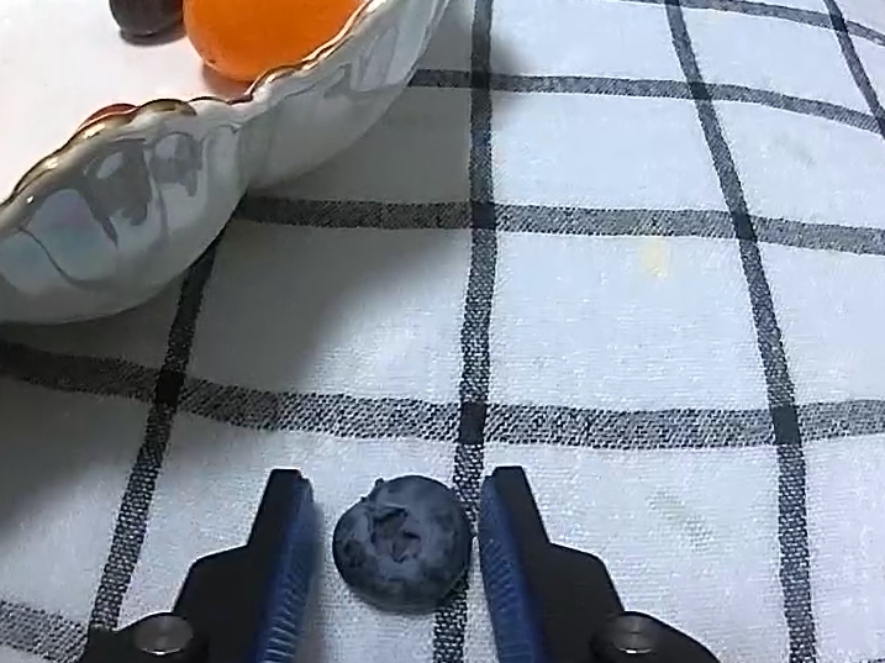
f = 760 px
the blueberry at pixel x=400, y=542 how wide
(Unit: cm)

2.2 cm, roughly.

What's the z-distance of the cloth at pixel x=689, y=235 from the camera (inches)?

6.5 in from the camera.

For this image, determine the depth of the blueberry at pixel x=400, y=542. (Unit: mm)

Depth: 113 mm.

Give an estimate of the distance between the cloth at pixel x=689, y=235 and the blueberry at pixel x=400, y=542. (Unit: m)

approx 0.099 m

